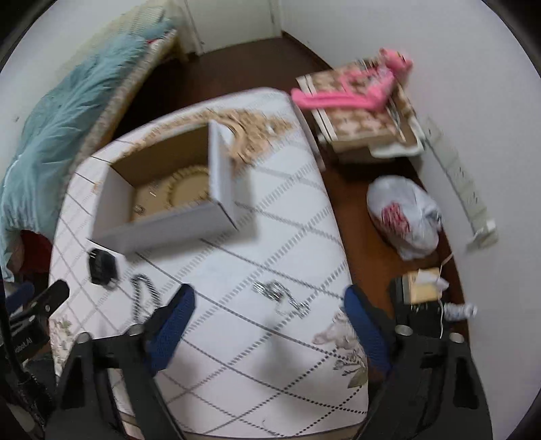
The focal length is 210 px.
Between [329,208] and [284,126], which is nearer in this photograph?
[329,208]

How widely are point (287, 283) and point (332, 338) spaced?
2.92 inches

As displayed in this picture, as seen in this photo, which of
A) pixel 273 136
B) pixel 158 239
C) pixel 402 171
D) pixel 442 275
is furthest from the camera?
pixel 402 171

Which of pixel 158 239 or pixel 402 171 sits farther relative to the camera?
pixel 402 171

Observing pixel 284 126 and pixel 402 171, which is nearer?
pixel 284 126

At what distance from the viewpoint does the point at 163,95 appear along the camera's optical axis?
4.082 feet

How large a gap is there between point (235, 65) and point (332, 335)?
182.7 cm

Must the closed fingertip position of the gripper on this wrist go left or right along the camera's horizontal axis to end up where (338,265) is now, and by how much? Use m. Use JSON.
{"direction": "right", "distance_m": 0.072}

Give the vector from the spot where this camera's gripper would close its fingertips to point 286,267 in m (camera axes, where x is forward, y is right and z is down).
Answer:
(0.086, 0.017, 0.002)

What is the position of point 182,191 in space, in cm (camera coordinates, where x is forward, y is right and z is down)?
(26.8, -12.0, -5.4)

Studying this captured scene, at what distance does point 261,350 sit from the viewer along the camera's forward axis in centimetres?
18.6

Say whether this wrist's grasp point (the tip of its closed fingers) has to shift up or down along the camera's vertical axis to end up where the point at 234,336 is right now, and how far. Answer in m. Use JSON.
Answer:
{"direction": "down", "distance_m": 0.073}

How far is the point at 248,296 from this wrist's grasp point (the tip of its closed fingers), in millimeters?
88

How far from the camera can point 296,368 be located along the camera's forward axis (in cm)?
17.4

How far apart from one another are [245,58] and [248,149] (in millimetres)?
1723

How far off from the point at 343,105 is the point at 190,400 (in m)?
0.845

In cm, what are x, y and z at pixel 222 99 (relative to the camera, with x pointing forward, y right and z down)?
(34.9, -9.2, -26.1)

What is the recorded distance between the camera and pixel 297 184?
25.1 cm

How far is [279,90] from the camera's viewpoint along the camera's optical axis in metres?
1.050

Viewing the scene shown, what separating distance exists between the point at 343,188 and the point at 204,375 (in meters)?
0.728

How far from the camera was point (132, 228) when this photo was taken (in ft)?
0.599

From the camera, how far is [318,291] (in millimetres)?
202

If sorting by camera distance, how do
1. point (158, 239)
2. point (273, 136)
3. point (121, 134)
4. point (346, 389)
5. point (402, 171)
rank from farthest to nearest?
1. point (121, 134)
2. point (402, 171)
3. point (273, 136)
4. point (158, 239)
5. point (346, 389)

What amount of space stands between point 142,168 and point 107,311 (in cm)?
21.7

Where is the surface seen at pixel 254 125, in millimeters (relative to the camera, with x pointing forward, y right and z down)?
(303, -23, -167)

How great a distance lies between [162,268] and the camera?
23.2 centimetres

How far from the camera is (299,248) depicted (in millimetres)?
221
